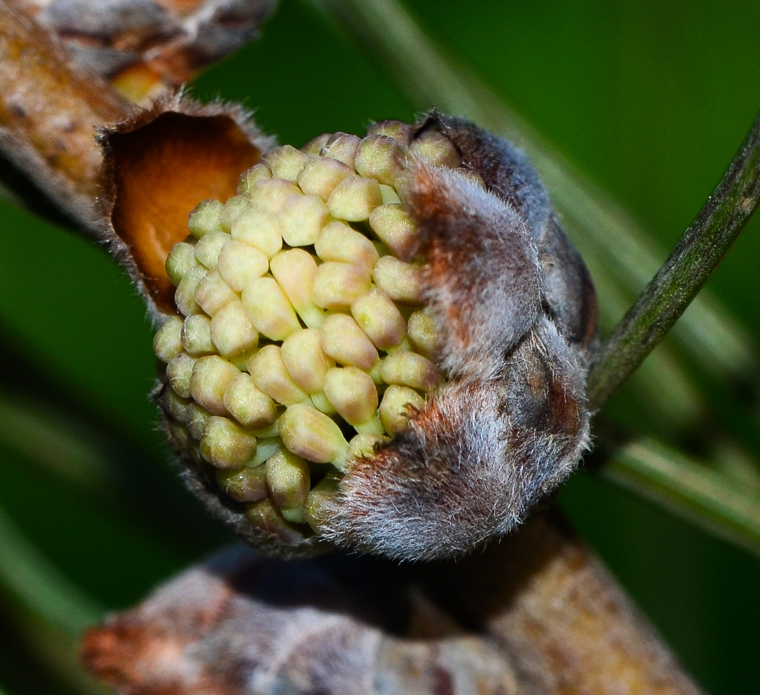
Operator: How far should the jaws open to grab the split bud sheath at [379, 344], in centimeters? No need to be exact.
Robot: Approximately 1 centimeter.
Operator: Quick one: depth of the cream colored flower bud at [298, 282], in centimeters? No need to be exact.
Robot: Approximately 3 centimeters.
